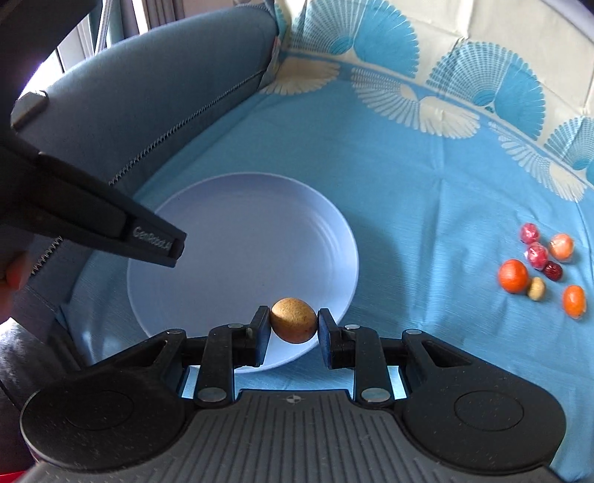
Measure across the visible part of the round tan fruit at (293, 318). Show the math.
Actual size ≈ 2.3 cm
Edge pixels: (293, 298), (293, 343)
Apparent size = 343 - 298 = 45 px
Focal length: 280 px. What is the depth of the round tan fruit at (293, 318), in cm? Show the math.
Depth = focal length · actual size / apparent size = 280 · 2.3 / 45 = 14.3 cm
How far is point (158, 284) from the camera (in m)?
0.222
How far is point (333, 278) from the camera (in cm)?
22.8
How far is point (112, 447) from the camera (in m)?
0.034
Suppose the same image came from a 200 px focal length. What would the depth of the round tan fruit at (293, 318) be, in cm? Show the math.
Depth = focal length · actual size / apparent size = 200 · 2.3 / 45 = 10.2 cm
